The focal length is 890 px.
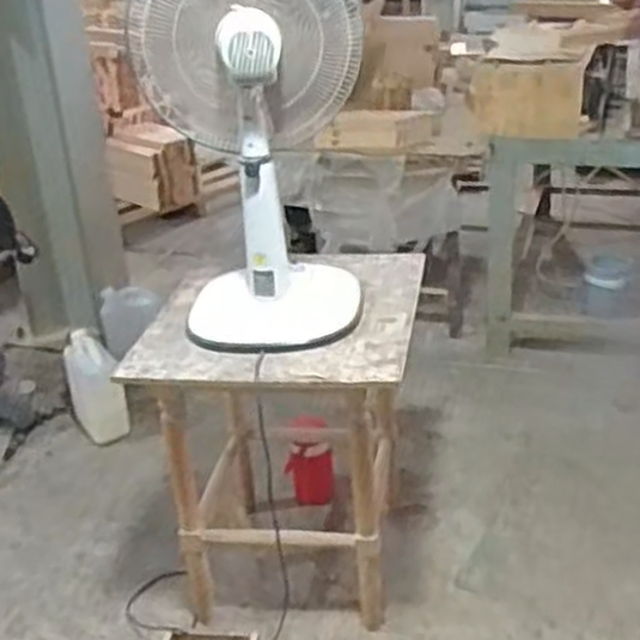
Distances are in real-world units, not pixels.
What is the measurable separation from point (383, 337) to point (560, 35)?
4.369 feet

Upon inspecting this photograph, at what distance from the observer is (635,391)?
8.717 feet

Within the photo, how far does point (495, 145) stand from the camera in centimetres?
255.4

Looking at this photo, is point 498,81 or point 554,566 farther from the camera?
point 498,81

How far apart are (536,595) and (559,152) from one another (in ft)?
4.069

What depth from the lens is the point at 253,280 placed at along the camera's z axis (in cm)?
171.8

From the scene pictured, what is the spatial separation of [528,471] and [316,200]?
3.644 feet

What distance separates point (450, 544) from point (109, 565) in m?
0.822

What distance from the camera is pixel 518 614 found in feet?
6.271

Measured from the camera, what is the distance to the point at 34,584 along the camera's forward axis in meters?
2.199

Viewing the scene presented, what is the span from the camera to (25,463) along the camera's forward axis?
8.700 ft

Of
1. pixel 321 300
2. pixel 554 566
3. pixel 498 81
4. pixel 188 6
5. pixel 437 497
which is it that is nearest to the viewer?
pixel 188 6

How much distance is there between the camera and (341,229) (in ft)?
9.489

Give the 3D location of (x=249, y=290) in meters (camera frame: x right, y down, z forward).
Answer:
(-0.136, -0.060, 1.749)

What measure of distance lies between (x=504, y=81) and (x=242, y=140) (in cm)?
117.9

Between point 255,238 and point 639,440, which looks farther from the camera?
point 639,440

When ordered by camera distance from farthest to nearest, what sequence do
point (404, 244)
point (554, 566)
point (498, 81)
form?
point (404, 244), point (498, 81), point (554, 566)

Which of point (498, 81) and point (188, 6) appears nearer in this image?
point (188, 6)

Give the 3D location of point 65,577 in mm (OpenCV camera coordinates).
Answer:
(-600, 608, 2205)

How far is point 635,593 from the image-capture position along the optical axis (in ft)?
6.321

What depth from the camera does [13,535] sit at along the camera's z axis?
2347 millimetres

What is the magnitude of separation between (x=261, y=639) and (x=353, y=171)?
136.6 cm

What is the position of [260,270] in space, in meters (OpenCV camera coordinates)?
(-0.112, -0.094, 1.696)
